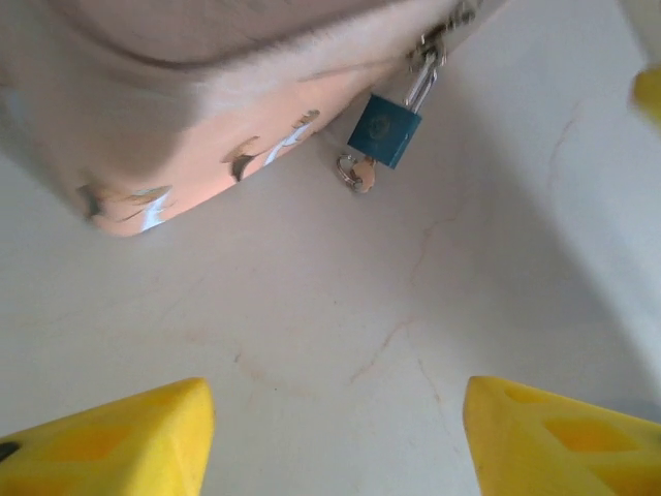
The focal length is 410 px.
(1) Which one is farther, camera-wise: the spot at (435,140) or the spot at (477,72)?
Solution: the spot at (477,72)
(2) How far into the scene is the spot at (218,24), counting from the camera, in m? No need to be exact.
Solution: 0.07 metres
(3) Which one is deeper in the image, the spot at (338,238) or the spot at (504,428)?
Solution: the spot at (338,238)
